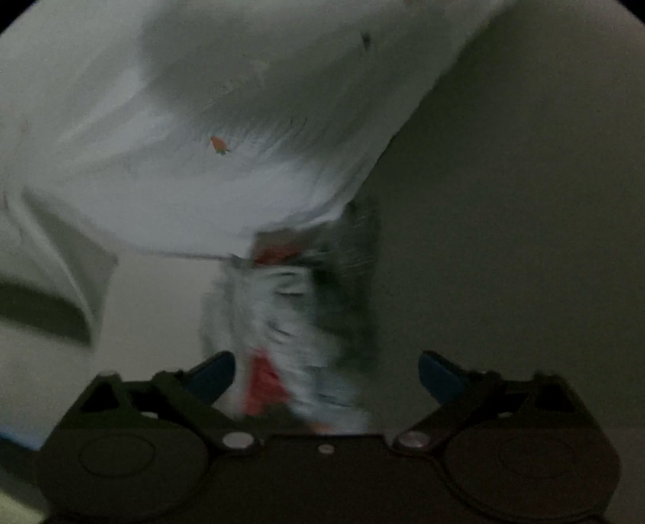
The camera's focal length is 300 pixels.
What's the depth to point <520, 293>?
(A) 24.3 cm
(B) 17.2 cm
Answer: (A)
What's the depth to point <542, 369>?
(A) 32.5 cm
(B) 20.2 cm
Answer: (B)
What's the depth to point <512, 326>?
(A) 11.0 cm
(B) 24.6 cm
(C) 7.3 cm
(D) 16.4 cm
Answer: (B)
